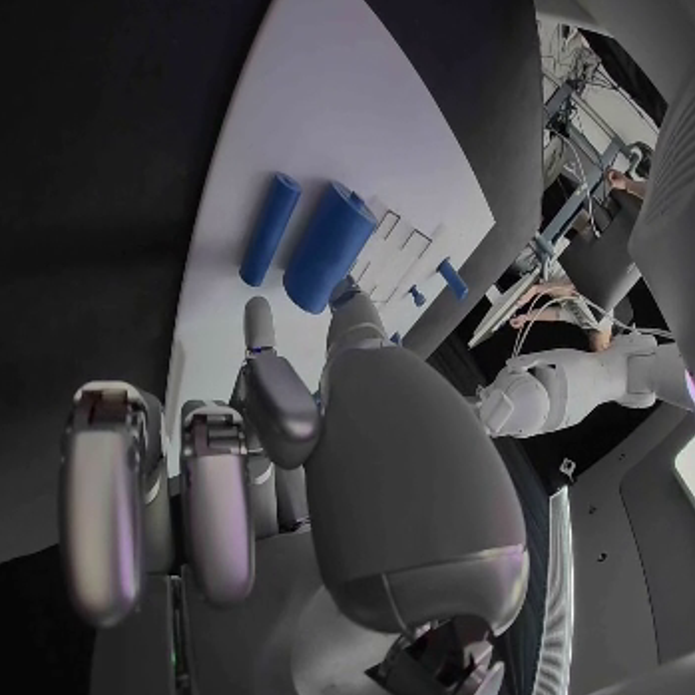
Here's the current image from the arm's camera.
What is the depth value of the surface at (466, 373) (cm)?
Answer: Depth: 236.5 centimetres.
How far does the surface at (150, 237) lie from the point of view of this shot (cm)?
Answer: Depth: 10.1 centimetres.
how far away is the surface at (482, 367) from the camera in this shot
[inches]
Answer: Roughly 98.9 inches.
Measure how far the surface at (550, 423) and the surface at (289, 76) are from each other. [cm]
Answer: Straight line: 51.4 centimetres.
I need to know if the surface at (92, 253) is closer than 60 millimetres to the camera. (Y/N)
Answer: N
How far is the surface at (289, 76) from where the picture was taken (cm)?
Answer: 8.9 centimetres from the camera.
